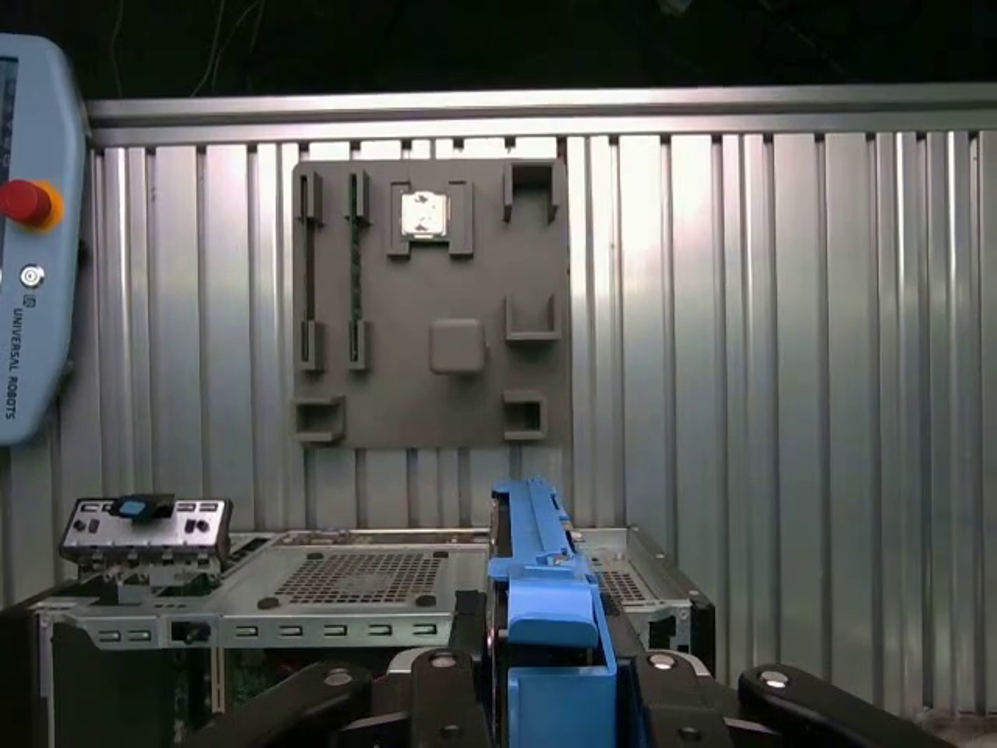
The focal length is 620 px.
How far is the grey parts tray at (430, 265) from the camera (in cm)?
46.7
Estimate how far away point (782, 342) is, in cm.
47.5
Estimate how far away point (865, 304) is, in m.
0.475
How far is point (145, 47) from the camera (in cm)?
131.4
